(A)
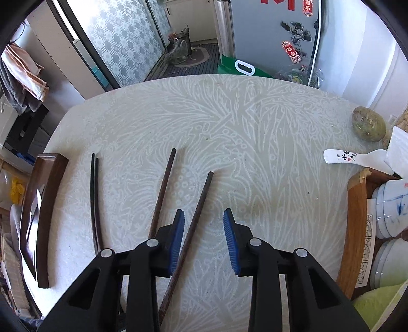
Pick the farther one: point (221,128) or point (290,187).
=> point (221,128)
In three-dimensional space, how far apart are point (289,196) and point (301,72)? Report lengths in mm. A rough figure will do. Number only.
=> 736
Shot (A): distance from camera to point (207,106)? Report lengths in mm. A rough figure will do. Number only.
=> 196
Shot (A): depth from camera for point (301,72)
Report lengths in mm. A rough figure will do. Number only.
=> 519
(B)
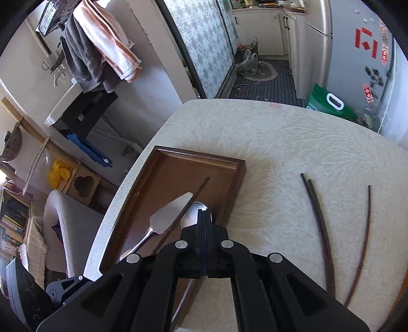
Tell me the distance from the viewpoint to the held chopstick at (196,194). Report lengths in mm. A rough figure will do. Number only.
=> 246
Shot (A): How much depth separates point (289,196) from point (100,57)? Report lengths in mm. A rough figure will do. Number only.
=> 442
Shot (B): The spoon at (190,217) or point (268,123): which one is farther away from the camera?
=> point (268,123)
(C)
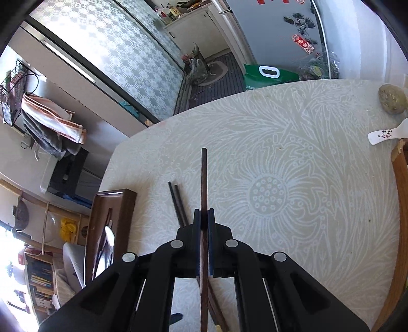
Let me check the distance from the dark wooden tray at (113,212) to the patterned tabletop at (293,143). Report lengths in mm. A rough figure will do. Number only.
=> 372
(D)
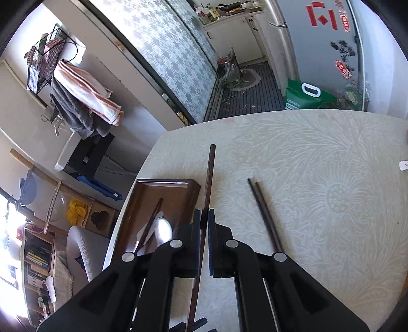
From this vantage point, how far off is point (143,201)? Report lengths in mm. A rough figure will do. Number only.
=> 354
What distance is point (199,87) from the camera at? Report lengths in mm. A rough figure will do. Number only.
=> 1176
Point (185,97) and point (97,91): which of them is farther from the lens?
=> point (185,97)
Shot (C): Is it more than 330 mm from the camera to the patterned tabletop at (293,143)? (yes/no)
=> No
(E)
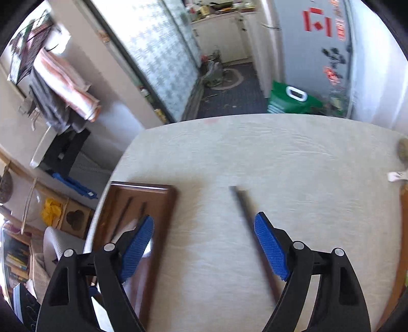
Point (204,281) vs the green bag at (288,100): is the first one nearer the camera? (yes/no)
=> Yes
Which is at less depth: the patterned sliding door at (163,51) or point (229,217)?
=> point (229,217)
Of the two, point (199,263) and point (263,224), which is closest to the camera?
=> point (263,224)
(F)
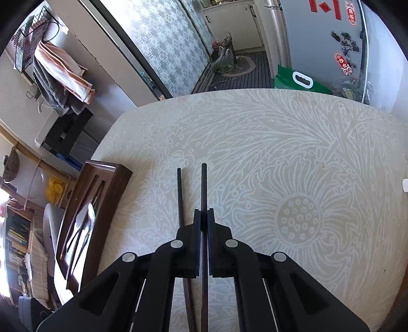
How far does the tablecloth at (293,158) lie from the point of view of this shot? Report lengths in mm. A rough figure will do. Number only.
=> 152
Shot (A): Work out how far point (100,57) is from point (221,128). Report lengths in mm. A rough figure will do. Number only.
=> 961
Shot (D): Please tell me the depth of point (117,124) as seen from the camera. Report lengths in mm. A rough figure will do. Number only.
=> 578
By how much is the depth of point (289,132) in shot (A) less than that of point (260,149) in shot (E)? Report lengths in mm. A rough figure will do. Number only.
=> 102
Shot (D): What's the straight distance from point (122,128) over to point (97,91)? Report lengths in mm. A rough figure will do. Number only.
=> 386
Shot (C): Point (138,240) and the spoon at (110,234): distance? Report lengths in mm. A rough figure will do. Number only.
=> 68
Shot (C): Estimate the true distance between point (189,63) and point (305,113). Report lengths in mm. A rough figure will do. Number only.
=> 1718
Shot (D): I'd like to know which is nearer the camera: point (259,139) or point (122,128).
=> point (259,139)
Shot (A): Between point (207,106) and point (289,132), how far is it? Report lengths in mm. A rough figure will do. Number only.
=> 110
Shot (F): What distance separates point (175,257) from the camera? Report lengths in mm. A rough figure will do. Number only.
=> 72
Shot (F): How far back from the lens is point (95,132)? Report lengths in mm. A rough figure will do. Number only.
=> 976
